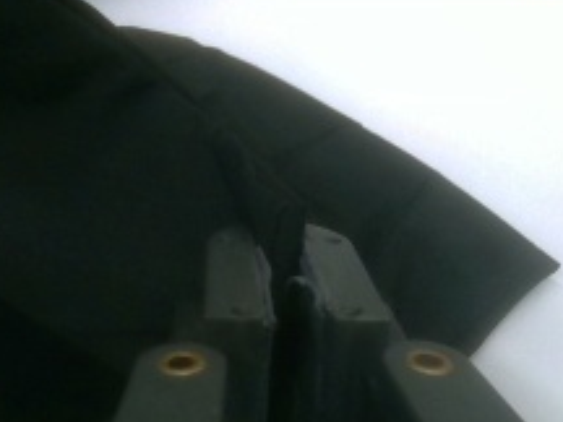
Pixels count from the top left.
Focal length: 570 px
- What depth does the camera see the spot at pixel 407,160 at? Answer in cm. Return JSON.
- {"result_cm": 24.2}
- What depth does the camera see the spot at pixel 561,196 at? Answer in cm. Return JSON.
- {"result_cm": 24.2}
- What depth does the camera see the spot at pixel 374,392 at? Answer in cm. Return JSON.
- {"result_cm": 7.0}
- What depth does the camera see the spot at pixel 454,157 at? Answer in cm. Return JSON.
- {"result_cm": 25.5}
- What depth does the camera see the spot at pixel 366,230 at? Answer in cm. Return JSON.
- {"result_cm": 21.6}
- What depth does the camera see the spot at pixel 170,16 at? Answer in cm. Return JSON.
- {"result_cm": 32.8}
